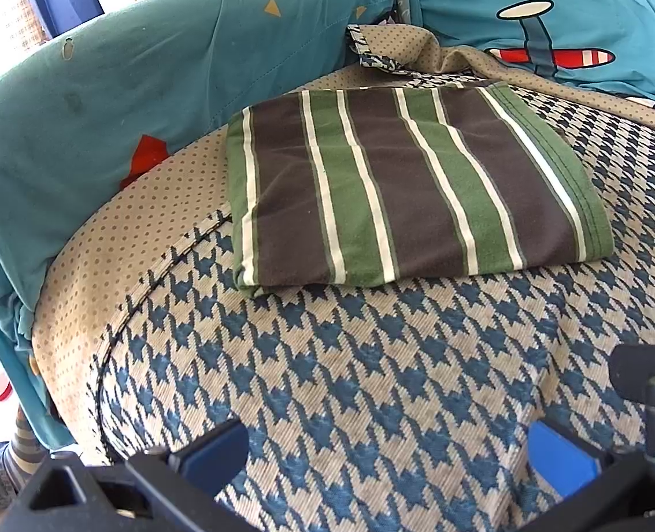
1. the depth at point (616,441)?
15 centimetres
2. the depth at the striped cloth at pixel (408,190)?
27 centimetres
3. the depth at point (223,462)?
12 centimetres
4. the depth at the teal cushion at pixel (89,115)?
27 centimetres
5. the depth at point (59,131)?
25 centimetres
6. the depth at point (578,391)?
18 centimetres
